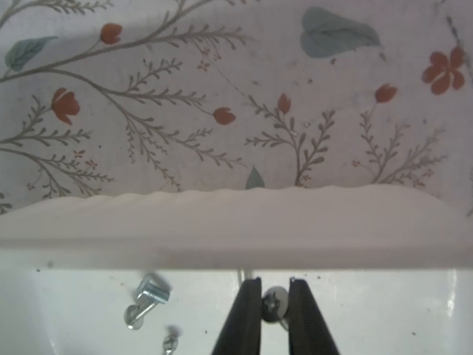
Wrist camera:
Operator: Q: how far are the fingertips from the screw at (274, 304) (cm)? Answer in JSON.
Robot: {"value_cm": 0.3}
